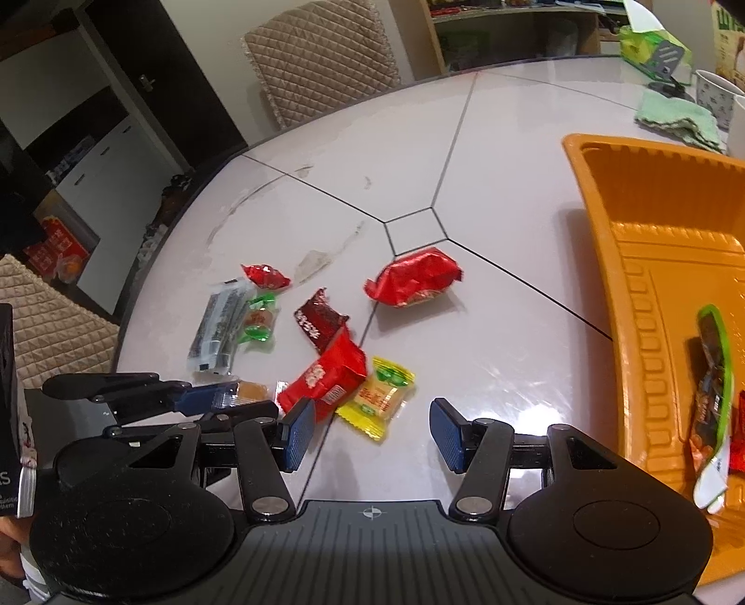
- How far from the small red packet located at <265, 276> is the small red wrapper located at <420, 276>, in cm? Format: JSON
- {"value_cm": 13.6}
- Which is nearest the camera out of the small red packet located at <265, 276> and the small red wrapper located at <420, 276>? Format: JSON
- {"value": "small red wrapper"}
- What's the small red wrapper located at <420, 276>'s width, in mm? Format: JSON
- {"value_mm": 31}
